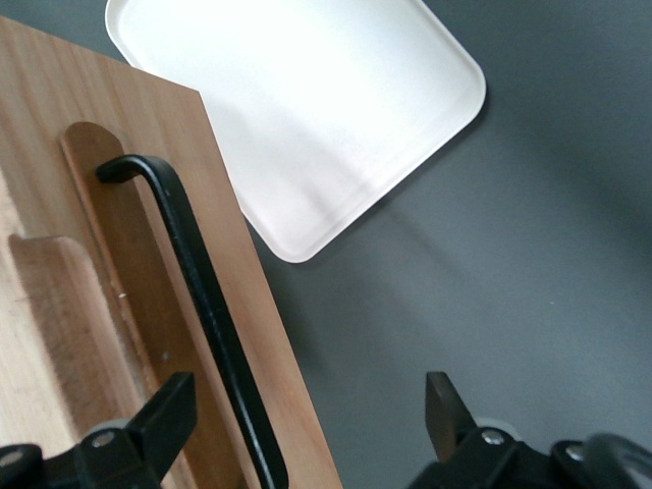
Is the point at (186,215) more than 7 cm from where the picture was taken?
yes
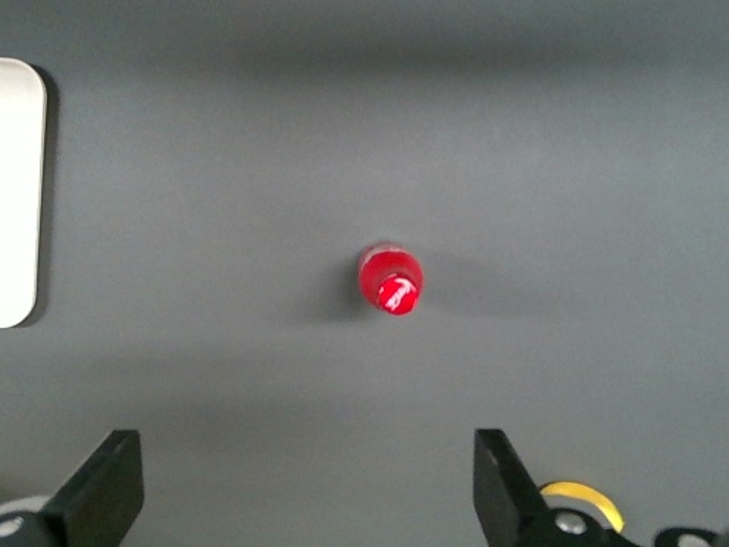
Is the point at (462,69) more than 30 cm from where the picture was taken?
yes
